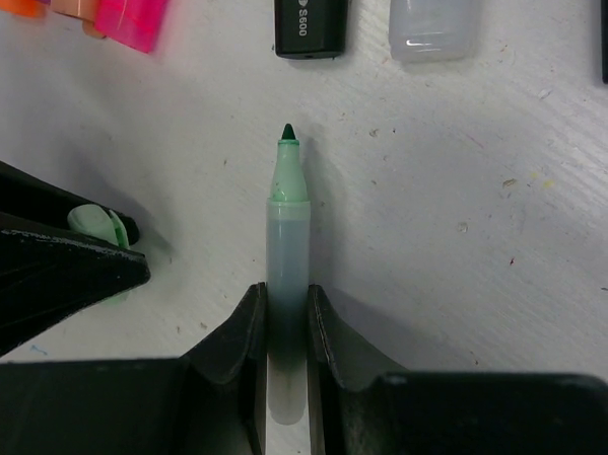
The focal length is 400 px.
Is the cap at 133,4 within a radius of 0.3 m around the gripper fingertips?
Yep
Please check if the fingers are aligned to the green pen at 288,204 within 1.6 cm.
Nope
